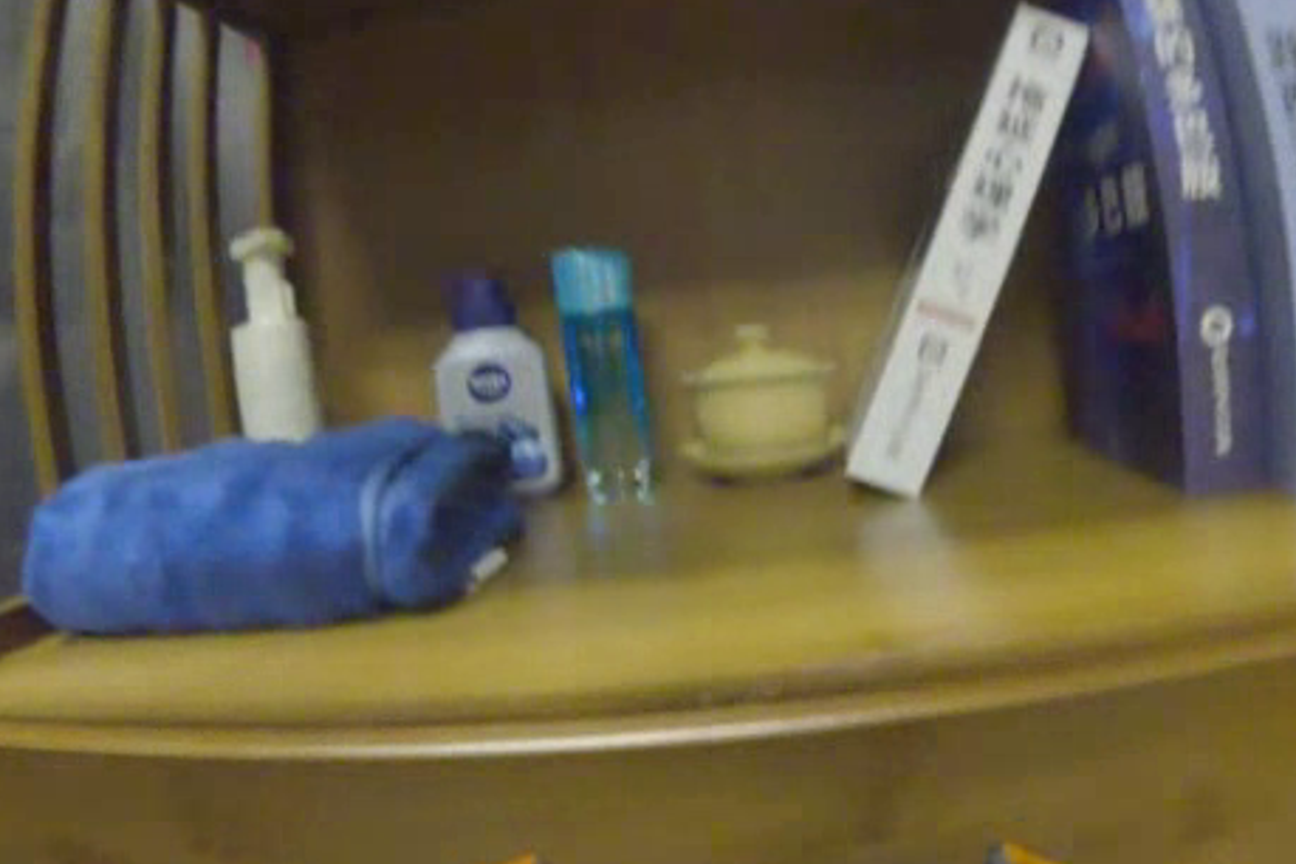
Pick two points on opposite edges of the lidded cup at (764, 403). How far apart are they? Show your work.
True span ≈ 6.8 cm
Opposite edges: (690, 403), (831, 403)
Span in pixels = 831 − 690 = 141 px
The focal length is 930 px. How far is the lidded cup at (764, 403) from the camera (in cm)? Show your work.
Distance = focal length × true span / span in pixels = 930 × 6.8 / 141 = 44.9 cm
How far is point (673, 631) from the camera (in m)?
0.240
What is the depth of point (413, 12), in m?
0.478
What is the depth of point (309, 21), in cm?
45.9
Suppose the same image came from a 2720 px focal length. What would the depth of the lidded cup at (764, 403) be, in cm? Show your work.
Distance = focal length × true span / span in pixels = 2720 × 6.8 / 141 = 131.2 cm
